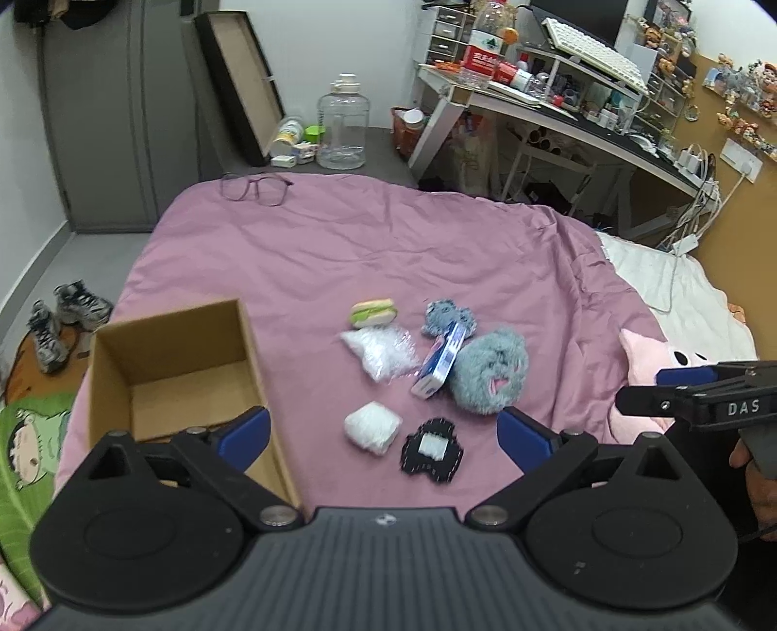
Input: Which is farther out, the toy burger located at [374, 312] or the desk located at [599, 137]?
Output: The desk sits farther back.
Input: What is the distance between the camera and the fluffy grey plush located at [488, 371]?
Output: Depth: 34.6 cm.
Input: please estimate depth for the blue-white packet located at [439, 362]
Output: Its depth is about 35.0 cm.
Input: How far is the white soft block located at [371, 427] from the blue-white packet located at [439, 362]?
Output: Estimated: 9.1 cm.
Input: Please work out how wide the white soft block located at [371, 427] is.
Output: The white soft block located at [371, 427]: about 4.8 cm.
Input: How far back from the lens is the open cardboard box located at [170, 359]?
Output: It's about 32.5 cm away.
